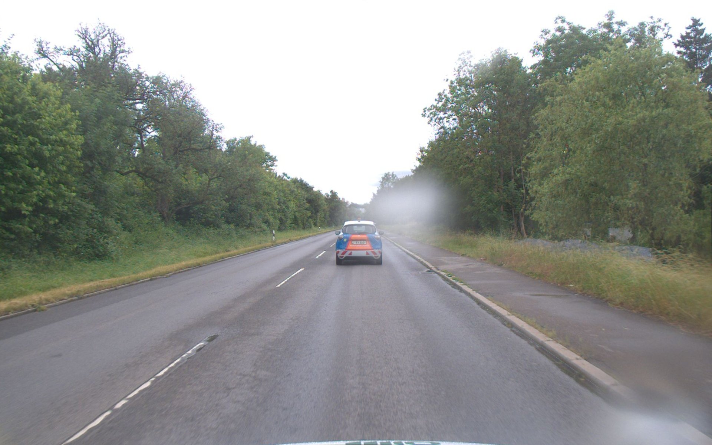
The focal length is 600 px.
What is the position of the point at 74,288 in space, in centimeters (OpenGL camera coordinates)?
(-677, -155, -1409)

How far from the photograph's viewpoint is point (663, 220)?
1591cm

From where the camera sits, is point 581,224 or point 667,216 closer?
point 667,216

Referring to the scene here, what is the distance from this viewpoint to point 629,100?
18.3m

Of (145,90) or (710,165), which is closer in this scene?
(710,165)

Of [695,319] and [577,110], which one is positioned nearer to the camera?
[695,319]

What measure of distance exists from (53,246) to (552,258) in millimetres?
16253

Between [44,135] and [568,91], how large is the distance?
16.1 m

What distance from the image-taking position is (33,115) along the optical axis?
18125 millimetres

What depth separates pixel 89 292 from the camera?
45.8 feet

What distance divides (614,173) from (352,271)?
8.07 m

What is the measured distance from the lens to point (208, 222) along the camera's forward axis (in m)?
46.5

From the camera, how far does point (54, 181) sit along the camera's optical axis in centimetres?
2049

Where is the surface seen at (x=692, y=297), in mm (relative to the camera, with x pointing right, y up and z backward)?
(4662, -1050, -8438)

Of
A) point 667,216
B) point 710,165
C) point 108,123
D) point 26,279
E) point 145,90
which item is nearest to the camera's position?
point 26,279

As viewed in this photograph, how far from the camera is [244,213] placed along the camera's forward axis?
53254 millimetres

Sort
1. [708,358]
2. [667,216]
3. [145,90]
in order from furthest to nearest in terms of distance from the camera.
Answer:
1. [145,90]
2. [667,216]
3. [708,358]

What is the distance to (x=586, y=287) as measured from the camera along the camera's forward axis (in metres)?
11.9

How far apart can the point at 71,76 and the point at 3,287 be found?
47.3 ft

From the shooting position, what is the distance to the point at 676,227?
16.2 meters

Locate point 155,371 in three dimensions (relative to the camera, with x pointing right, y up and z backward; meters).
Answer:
(-2.11, -1.49, -6.13)

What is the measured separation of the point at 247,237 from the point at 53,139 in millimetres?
32105

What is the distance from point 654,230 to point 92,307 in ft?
49.1
